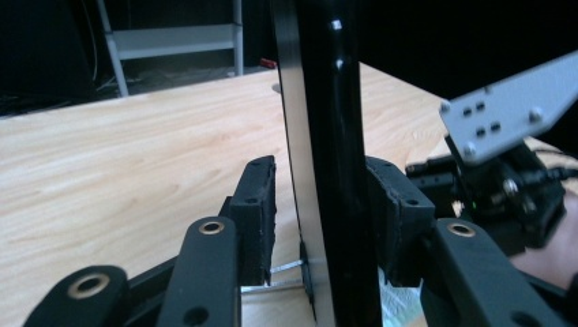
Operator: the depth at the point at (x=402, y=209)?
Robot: Approximately 7.3cm.
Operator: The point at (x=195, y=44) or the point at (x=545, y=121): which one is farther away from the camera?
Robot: I think the point at (x=195, y=44).
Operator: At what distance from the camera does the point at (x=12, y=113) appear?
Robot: Around 149.8cm.
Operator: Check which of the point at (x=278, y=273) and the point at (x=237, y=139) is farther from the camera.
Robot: The point at (x=237, y=139), it's more distant.
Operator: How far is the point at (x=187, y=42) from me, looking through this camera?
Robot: Roughly 176.9cm.
